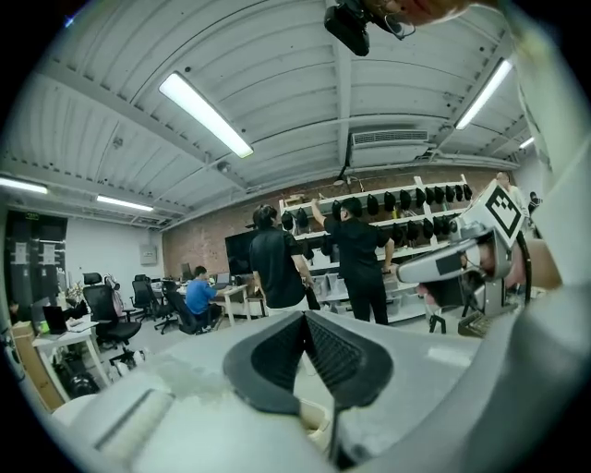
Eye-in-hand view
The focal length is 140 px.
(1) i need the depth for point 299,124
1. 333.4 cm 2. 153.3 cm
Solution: 2
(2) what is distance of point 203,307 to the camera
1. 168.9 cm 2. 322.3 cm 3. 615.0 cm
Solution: 1
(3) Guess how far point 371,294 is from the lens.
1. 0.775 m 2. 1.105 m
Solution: 2
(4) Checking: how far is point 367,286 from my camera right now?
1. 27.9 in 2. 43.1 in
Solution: 2
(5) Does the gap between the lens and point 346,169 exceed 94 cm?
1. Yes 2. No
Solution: 1
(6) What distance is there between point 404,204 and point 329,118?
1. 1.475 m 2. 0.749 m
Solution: 1
